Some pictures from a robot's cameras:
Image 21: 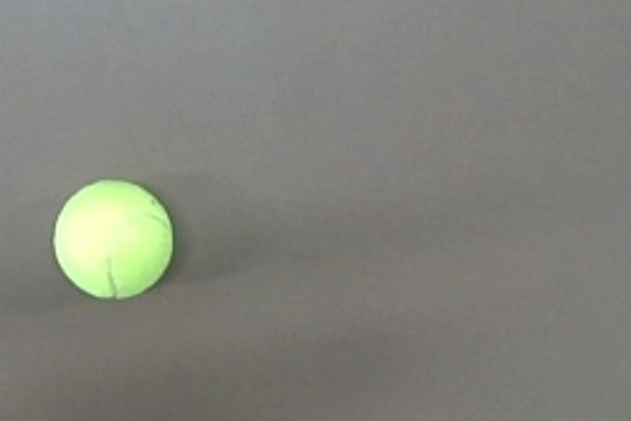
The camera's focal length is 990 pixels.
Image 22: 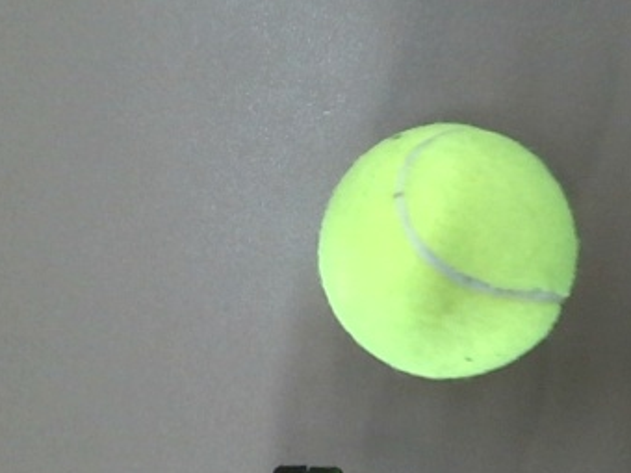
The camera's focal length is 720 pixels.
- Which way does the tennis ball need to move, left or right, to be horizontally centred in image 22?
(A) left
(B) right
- A
